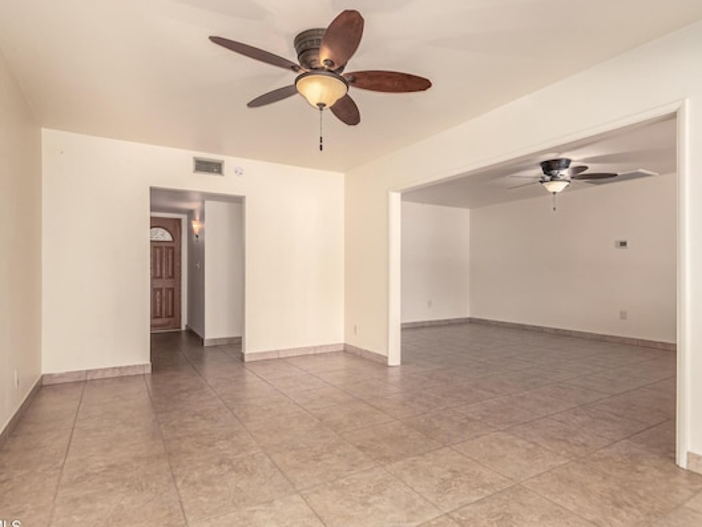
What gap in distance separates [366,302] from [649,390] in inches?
131

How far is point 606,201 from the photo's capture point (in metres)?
7.09

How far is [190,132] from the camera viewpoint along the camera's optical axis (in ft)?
14.1

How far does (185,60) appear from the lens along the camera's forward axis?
2.84 meters

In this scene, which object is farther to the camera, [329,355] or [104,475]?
[329,355]

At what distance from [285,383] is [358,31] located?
3.45 metres

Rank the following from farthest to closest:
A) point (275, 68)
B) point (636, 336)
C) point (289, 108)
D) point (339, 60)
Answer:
point (636, 336)
point (289, 108)
point (275, 68)
point (339, 60)

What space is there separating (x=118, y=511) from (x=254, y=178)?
4.19 meters

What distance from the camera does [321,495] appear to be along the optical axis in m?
2.12

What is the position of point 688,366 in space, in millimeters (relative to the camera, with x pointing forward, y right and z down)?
(2410, 2066, 634)

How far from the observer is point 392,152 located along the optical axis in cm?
503

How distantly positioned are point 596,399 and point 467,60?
128 inches

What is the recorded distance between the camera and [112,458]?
8.45 ft

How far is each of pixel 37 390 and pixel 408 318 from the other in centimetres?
653

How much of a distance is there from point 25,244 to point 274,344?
303 cm

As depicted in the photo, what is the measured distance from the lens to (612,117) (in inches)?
109

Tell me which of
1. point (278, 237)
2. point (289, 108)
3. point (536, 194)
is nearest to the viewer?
point (289, 108)

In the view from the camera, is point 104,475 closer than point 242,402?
Yes

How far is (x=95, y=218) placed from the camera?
4.49 meters

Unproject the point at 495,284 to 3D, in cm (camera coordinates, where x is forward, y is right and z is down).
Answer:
(915, 334, 49)

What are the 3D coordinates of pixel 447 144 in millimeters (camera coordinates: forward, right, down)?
(4193, 1018, -1255)

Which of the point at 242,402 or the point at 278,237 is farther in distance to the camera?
the point at 278,237

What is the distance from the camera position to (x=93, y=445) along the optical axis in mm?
2780
